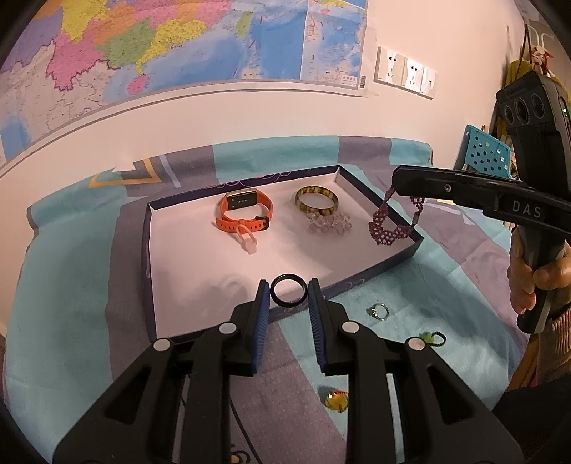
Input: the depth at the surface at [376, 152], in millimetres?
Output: 480
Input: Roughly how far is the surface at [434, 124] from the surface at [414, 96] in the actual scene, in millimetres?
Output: 158
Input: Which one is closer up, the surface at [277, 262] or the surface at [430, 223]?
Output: surface at [277, 262]
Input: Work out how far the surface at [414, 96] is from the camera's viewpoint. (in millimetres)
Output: 429
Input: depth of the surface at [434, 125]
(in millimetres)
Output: 523
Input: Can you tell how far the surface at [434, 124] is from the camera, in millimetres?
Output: 520
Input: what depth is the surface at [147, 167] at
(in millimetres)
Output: 301
